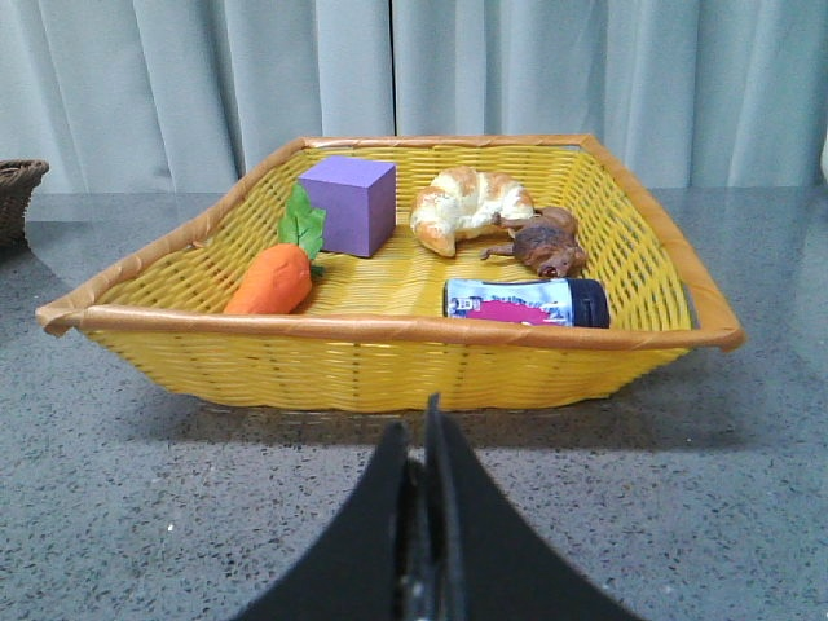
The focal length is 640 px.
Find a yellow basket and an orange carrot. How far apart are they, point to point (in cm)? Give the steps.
Yellow basket: at (369, 346), depth ≈ 25.9 cm
Orange carrot: at (274, 285), depth ≈ 38.3 cm
Offset across the image ≈ 7.0 cm
Depth offset = 38.3 - 25.9 = 12.4 cm
Straight-line distance = sqrt(offset across the image^2 + depth offset^2) = sqrt(7.0^2 + 12.4^2) = 14.2 cm
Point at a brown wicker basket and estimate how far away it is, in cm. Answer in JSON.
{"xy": [21, 175], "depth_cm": 56.9}
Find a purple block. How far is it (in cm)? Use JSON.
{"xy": [355, 188], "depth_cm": 47.7}
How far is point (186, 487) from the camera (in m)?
0.268
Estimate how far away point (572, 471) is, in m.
0.268
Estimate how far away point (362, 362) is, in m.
0.268
